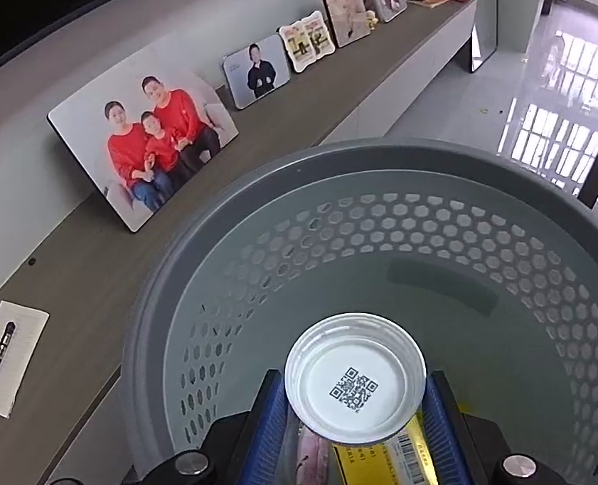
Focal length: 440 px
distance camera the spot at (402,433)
about 27.0 centimeters
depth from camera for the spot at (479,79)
about 173.0 centimeters
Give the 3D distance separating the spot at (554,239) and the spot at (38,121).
about 71.5 centimeters
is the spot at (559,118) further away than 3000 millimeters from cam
nope
